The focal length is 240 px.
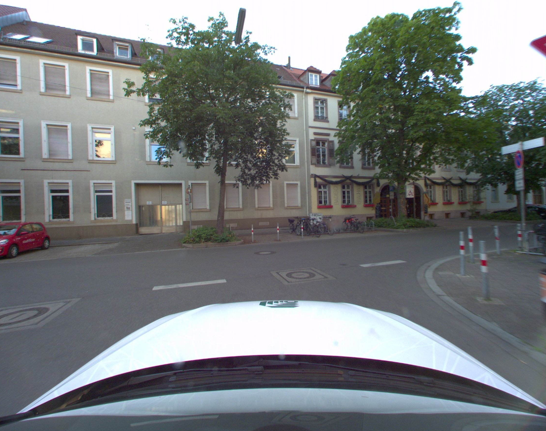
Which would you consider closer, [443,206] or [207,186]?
[207,186]

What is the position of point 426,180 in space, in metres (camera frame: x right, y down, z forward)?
(16.09, -3.64, 24.50)

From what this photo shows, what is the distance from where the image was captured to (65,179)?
15.3m

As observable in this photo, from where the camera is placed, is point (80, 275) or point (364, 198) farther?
point (364, 198)

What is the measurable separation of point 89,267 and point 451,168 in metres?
31.8

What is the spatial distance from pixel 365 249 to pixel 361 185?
14564mm

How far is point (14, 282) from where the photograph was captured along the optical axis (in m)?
5.84

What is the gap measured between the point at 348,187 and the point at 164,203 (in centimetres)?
1597

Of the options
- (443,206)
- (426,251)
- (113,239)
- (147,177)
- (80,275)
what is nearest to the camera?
(80,275)

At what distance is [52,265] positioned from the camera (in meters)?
8.26

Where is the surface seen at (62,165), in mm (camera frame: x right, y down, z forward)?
(-13487, -3175, 15301)

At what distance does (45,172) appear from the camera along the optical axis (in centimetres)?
1506

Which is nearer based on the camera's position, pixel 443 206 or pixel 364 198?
pixel 364 198

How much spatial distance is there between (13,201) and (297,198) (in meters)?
21.0

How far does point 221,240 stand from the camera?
469 inches

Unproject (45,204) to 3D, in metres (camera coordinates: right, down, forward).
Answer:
(-14.29, -0.68, 15.07)

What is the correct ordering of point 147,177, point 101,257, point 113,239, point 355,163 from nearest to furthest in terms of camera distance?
point 101,257
point 113,239
point 147,177
point 355,163

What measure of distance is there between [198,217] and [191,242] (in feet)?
21.2

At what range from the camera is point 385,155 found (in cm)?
1738

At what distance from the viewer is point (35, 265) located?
8.14 m

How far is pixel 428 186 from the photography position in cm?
2464

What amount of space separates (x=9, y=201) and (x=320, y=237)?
70.9 ft

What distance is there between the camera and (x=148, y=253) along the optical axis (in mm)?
10061
